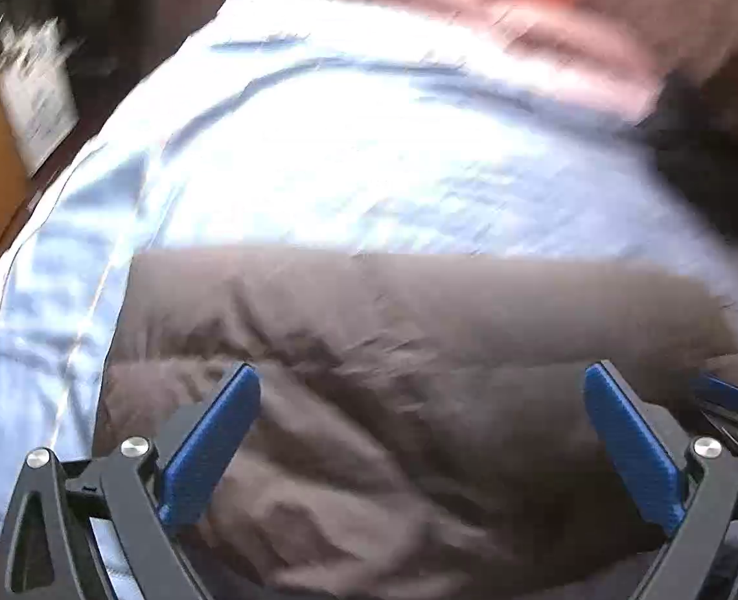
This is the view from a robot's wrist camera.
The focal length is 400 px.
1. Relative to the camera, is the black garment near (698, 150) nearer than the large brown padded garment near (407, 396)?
no
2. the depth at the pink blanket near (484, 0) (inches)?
38.9in
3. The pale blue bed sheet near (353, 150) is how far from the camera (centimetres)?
51.9cm
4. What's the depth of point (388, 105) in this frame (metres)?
0.596m
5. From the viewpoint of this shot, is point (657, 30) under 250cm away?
yes
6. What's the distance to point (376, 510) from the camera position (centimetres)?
20.5cm
